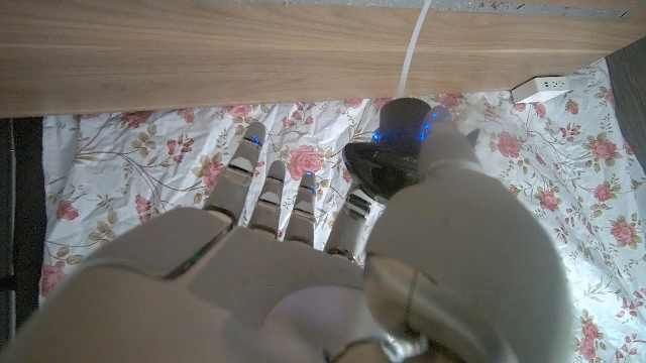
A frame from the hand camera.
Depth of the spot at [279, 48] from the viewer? 37.3 cm.
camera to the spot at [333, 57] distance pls 42.1 cm.
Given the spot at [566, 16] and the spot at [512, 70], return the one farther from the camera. The spot at [512, 70].
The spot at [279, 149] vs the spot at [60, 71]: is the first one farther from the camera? Yes.
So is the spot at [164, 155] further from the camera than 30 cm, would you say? Yes.
